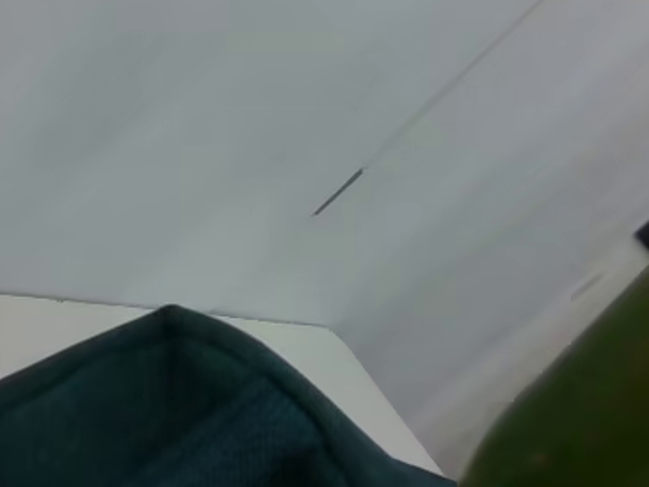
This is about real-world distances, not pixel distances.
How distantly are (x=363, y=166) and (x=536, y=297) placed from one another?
64.6 cm

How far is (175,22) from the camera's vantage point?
0.458 m

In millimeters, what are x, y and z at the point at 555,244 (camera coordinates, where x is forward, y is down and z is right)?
(1147, 1, 236)

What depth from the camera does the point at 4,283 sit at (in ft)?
1.794

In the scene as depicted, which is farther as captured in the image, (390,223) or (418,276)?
(418,276)

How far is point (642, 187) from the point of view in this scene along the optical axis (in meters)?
1.163

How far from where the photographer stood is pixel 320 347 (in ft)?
2.895

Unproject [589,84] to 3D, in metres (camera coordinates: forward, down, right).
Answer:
(0.825, -0.118, 0.194)

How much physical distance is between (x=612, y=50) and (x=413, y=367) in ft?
1.672

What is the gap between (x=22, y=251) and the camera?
0.532 m

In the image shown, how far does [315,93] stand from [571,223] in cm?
59.0

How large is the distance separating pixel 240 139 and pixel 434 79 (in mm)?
145

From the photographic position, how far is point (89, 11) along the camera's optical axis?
0.420 meters

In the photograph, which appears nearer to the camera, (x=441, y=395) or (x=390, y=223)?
(x=390, y=223)

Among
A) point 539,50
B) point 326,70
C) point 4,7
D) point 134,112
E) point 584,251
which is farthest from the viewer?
point 584,251

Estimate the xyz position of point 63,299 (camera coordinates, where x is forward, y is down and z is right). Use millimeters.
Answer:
(600, 32, -147)

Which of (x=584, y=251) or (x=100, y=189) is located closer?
(x=100, y=189)

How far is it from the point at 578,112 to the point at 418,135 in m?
0.204

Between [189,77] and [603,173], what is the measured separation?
62.9cm

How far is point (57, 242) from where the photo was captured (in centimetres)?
54.6

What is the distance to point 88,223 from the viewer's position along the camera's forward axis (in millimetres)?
548

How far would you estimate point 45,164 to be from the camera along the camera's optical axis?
0.483 meters

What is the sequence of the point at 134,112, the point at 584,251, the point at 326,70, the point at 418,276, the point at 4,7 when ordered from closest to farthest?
1. the point at 4,7
2. the point at 134,112
3. the point at 326,70
4. the point at 418,276
5. the point at 584,251
